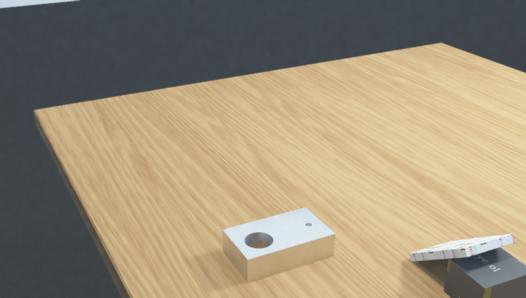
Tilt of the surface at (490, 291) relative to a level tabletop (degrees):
90 degrees
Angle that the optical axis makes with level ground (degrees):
25 degrees
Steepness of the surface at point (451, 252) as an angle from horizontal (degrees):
89 degrees
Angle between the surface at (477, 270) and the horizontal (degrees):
0 degrees
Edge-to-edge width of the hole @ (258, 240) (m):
0.030 metres
